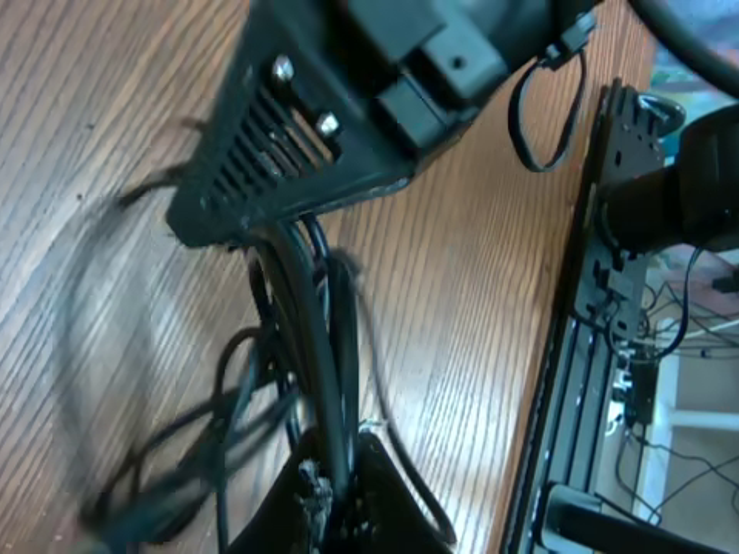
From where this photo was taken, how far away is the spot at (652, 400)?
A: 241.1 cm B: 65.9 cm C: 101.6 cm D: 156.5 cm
D
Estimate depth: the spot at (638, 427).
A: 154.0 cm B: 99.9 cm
A
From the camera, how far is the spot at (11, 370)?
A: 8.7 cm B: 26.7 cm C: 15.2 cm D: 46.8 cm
B
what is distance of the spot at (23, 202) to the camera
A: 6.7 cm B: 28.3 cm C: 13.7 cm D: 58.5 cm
B
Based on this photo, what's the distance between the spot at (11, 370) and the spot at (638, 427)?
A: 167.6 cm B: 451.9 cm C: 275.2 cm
A
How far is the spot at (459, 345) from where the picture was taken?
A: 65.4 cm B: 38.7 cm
B
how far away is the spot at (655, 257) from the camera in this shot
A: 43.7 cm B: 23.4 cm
A
